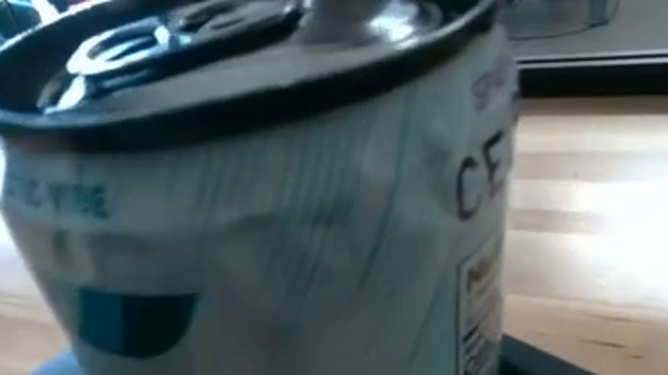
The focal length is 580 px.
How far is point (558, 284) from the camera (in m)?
0.23
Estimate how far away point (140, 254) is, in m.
0.06
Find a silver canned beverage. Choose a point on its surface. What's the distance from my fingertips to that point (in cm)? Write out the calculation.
Where the fingertips would meet: at (316, 343), depth: about 10.9 cm
Silver canned beverage: at (252, 120), depth: about 4.9 cm
Forward = object depth - fingertip depth = 4.9 - 10.9 = -6.0 cm
Right of the fingertips: about -1.1 cm
Down from the fingertips: about -2.9 cm
Straight-line distance = sqrt(forward^2 + right^2 + down^2) = sqrt((-6.0)^2 + (-1.1)^2 + (-2.9)^2) = 6.8 cm
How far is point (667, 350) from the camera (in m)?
0.20
